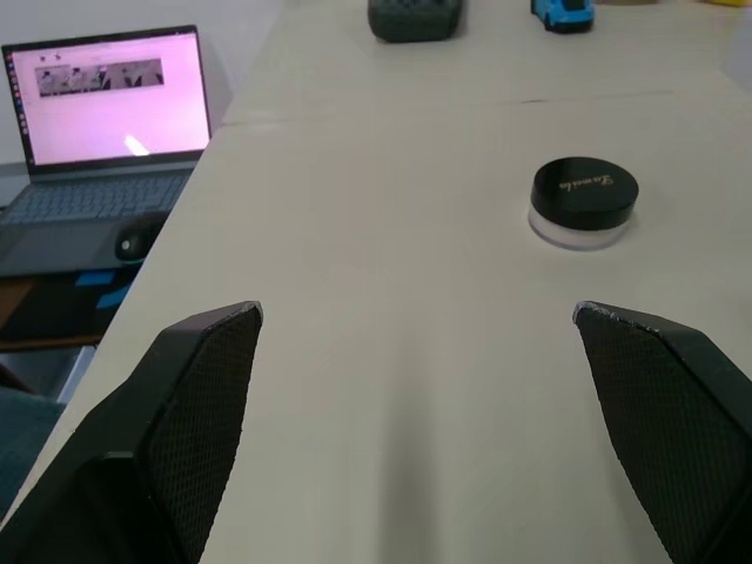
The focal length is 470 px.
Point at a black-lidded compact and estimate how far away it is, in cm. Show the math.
Pixel: (583, 196)
Endpoints: (531, 193), (631, 213)
Size in the image = sqrt((631 - 531)^2 + (213 - 193)^2) = 102 px
Real size ≈ 5.0 cm
Distance from the camera = focal length * real size / size in the image = 470 * 5.0 / 102 = 23.0 cm
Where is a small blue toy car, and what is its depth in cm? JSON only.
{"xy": [581, 20], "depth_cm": 44.9}
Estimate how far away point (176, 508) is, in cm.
6.1
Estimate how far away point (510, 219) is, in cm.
26.6
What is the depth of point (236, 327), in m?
0.086
